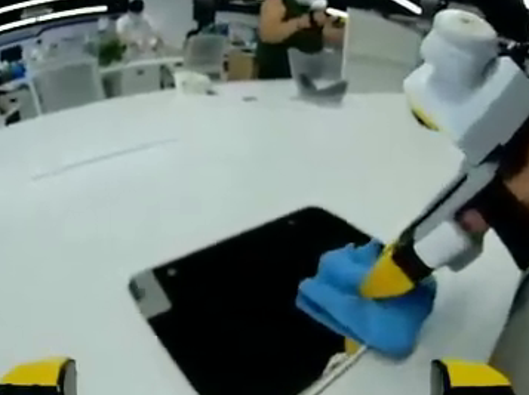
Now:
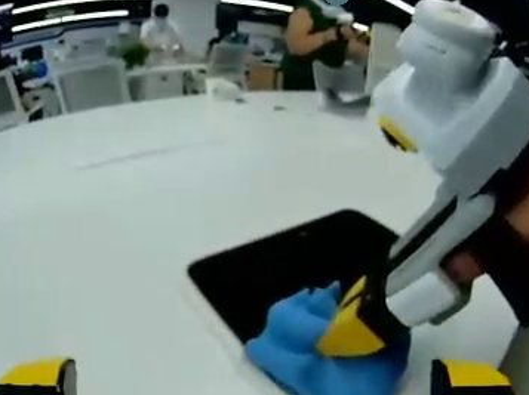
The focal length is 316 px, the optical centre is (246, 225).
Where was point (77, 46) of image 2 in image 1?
[56, 44]
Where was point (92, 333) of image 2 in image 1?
[38, 353]
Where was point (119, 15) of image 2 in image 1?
[97, 11]
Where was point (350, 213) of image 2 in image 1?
[315, 210]
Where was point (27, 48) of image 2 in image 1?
[6, 48]
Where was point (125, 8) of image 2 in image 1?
[103, 3]
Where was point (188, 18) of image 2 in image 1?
[166, 11]
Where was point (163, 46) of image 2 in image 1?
[139, 41]
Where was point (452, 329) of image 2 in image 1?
[427, 339]
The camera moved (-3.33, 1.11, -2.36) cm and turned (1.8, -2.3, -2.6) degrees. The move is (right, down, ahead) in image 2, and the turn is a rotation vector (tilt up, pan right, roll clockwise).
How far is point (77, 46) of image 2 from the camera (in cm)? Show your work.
Same point in image 1: (56, 44)
Lens distortion: too large to triangulate
Estimated depth ≈ 393.2 cm
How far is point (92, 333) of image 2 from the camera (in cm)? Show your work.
Same point in image 1: (38, 353)
Lens distortion: too large to triangulate
Estimated depth ≈ 20.6 cm
